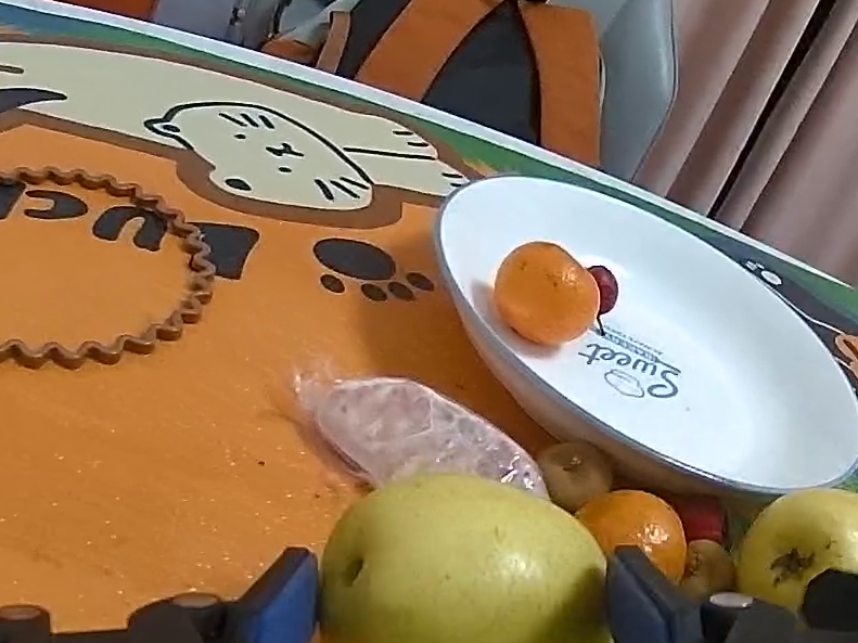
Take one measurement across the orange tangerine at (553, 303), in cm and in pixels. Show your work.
Actual size ~ 4.3 cm
Edges: (505, 259), (584, 331)
Apparent size = sqrt((584 - 505)**2 + (331 - 259)**2) = 107 px
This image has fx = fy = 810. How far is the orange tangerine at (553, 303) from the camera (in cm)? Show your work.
Depth = focal length * actual size / apparent size = 810 * 4.3 / 107 = 32.6 cm
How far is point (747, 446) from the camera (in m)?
0.34
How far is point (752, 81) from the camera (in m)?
1.53
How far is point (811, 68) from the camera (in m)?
1.50
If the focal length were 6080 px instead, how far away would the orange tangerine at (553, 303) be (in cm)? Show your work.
Depth = focal length * actual size / apparent size = 6080 * 4.3 / 107 = 244.3 cm
